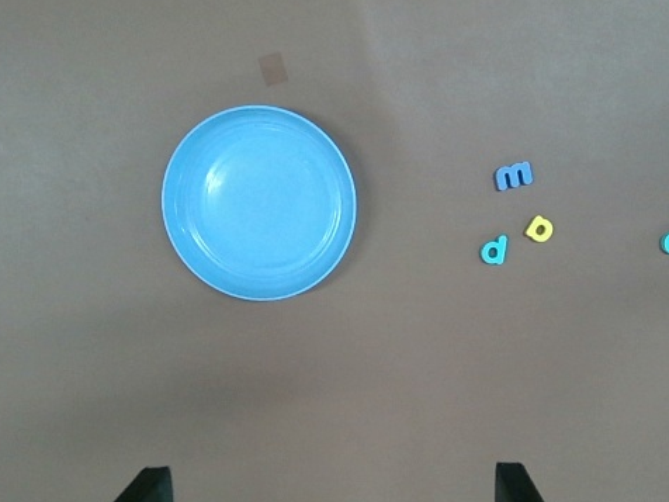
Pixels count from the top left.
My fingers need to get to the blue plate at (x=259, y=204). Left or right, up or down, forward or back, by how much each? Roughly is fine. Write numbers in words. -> left by eleven centimetres, up by nine centimetres and forward by forty-one centimetres
